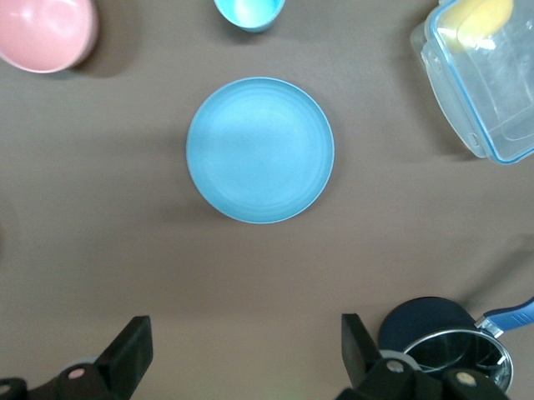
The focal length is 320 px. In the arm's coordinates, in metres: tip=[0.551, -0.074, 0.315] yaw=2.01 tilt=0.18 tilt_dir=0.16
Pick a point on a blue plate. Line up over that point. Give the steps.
Blue plate: at (260, 139)
Going straight down, the gripper lands at: (270, 179)
Error right in the image ≈ -0.013 m
Error up in the image ≈ 0.058 m
Image right, in the arm's axes = (cos(yaw), sin(yaw)) = (cos(2.01), sin(2.01)) = (-0.425, 0.905)
Image up, in the arm's axes = (-sin(yaw), cos(yaw)) = (-0.905, -0.425)
Move = error right × image right + error up × image up = -0.013 × (-0.425, 0.905) + 0.058 × (-0.905, -0.425) = (-0.047, -0.036) m
Target = tip + move = (0.551, -0.074) + (-0.047, -0.036) = (0.504, -0.110) m
Distance to move = √((-0.047)² + (-0.036)²) = 0.059 m
Already lined up (within 0.02 m)? 0.059 ≥ 0.02, so no
